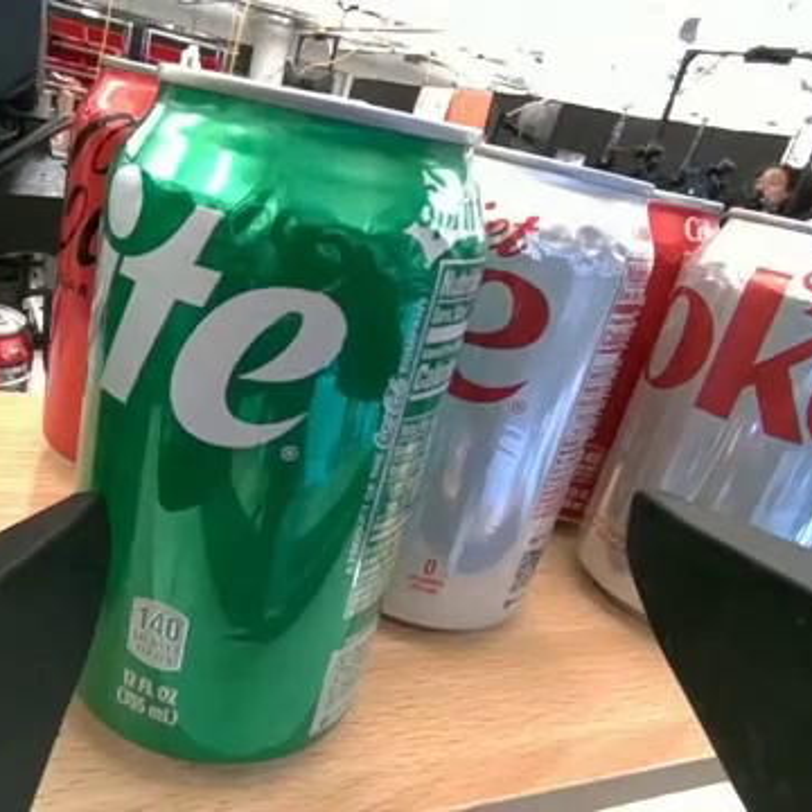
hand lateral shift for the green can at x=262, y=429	1.6 cm left.
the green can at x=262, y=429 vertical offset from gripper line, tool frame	1.2 cm up.
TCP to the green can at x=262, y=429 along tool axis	0.9 cm.
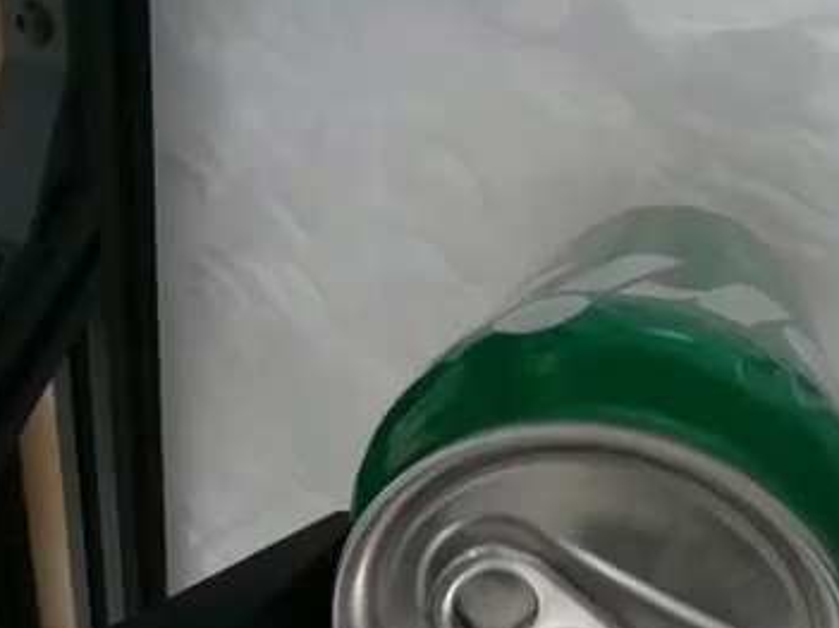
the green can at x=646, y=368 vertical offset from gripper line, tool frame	3.2 cm up.
